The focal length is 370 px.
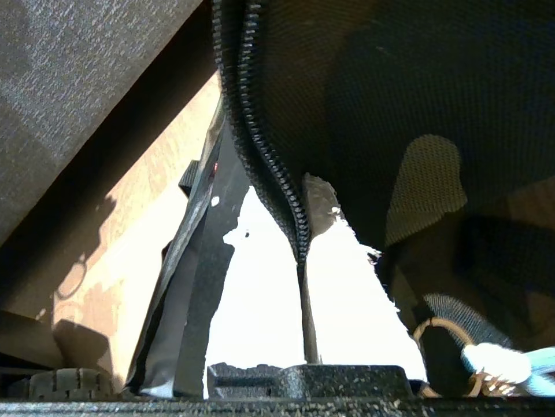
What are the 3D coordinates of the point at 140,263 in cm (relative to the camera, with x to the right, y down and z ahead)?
(-22.1, 8.9, 59.2)

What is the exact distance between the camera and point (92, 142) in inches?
26.62

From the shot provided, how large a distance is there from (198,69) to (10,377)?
0.530 m

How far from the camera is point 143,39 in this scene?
1.877 feet

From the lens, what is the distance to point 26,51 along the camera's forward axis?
20.65 inches

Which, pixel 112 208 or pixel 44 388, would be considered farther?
pixel 112 208

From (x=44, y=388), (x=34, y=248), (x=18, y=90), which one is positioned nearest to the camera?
(x=44, y=388)

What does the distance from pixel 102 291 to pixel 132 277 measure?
0.077m

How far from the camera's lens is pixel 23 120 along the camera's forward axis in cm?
58.3

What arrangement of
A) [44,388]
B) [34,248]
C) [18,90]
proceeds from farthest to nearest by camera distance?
[34,248], [18,90], [44,388]

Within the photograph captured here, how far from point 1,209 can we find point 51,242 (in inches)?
4.93

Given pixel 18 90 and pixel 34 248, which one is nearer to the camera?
pixel 18 90

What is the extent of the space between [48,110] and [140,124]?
152mm

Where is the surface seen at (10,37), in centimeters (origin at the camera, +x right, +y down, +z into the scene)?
(-37.8, -24.1, 50.7)

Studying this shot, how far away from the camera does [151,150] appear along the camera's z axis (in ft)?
2.249

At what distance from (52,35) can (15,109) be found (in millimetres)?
137

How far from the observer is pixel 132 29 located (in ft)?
1.831

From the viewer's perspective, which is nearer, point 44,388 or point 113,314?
point 44,388

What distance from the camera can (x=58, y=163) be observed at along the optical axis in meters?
0.653

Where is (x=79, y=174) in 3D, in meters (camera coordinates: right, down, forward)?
(-0.385, -0.067, 0.708)

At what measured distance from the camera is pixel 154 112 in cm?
68.2

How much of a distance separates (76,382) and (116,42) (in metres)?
0.477

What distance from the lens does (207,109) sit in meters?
0.631
